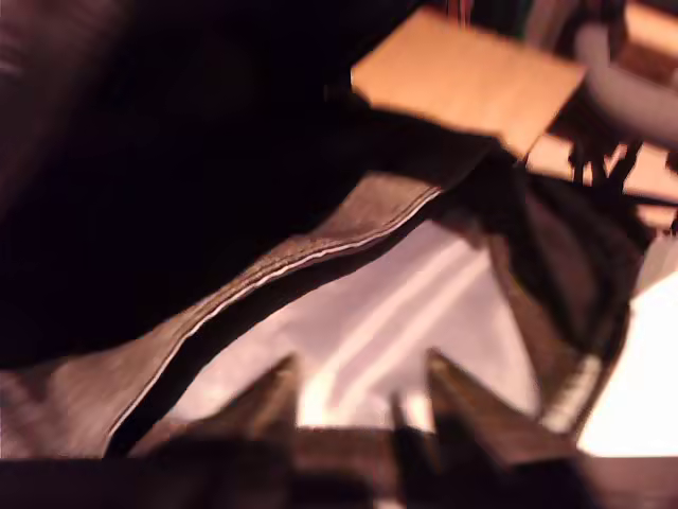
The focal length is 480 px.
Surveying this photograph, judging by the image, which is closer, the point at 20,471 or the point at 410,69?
the point at 20,471

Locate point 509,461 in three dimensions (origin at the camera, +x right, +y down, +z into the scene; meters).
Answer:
(0.027, 0.034, 0.081)

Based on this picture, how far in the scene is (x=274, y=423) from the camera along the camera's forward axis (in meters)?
0.107

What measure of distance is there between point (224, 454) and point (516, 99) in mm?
612

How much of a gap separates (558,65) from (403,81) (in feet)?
0.711

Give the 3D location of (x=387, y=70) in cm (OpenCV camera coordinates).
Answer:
(5.5, -25.3, 64.2)

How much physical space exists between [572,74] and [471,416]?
66.4 cm

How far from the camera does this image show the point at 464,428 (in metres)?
0.102

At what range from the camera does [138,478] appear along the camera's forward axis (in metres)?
0.057

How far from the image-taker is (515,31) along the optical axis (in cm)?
166.6

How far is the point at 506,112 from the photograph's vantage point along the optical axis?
580 mm

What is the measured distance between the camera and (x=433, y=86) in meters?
0.619

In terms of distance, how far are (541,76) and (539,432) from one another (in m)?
0.649

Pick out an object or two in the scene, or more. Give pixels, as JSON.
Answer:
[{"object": "backpack", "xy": [86, 403]}]

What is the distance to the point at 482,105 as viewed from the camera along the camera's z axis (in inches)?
23.31

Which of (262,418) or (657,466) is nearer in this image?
(657,466)

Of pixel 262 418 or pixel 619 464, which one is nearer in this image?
pixel 619 464

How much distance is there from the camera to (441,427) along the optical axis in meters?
0.120
